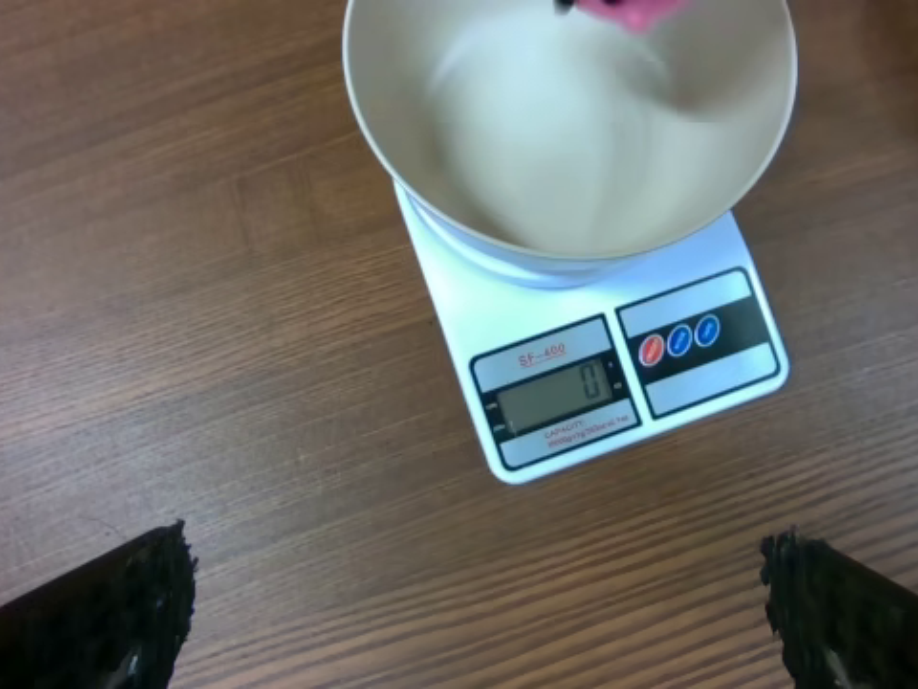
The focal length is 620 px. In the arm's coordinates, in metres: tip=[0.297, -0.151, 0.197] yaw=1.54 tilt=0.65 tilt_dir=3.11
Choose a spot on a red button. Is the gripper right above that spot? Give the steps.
Red button: at (653, 345)
Where the gripper would land: (489, 501)
Gap right in the picture ≈ 0.077 m
Gap up in the picture ≈ 0.073 m
Picture right, in the arm's axes = (cos(yaw), sin(yaw)) = (cos(1.54), sin(1.54)) = (0.031, 1.000)
Picture up, in the arm's axes = (-sin(yaw), cos(yaw)) = (-1.000, 0.031)
Move = gap right × picture right + gap up × picture up = 0.077 × (0.031, 1.000) + 0.073 × (-1.000, 0.031) = (-0.071, 0.079) m
Target = tip + move = (0.297, -0.151) + (-0.071, 0.079) = (0.226, -0.072) m
Length of the move = √((-0.071)² + 0.079²) = 0.106 m
Lined up (within 0.02 m)? 0.106 ≥ 0.02, so no
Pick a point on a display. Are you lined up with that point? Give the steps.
Display: at (567, 391)
Where the gripper would land: (489, 501)
Gap right in the picture ≈ 0.035 m
Gap up in the picture ≈ 0.051 m
Picture right, in the arm's axes = (cos(yaw), sin(yaw)) = (cos(1.54), sin(1.54)) = (0.031, 1.000)
Picture up, in the arm's axes = (-sin(yaw), cos(yaw)) = (-1.000, 0.031)
Move = gap right × picture right + gap up × picture up = 0.035 × (0.031, 1.000) + 0.051 × (-1.000, 0.031) = (-0.050, 0.037) m
Target = tip + move = (0.297, -0.151) + (-0.050, 0.037) = (0.247, -0.114) m
Length of the move = √((-0.050)² + 0.037²) = 0.062 m
Lined up (within 0.02 m)? 0.062 ≥ 0.02, so no
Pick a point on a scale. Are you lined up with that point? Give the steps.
Scale: at (605, 360)
Where the gripper would land: (489, 501)
Gap right in the picture ≈ 0.054 m
Gap up in the picture ≈ 0.066 m
Picture right, in the arm's axes = (cos(yaw), sin(yaw)) = (cos(1.54), sin(1.54)) = (0.031, 1.000)
Picture up, in the arm's axes = (-sin(yaw), cos(yaw)) = (-1.000, 0.031)
Move = gap right × picture right + gap up × picture up = 0.054 × (0.031, 1.000) + 0.066 × (-1.000, 0.031) = (-0.064, 0.056) m
Target = tip + move = (0.297, -0.151) + (-0.064, 0.056) = (0.233, -0.095) m
Length of the move = √((-0.064)² + 0.056²) = 0.085 m
Lined up (within 0.02 m)? 0.085 ≥ 0.02, so no
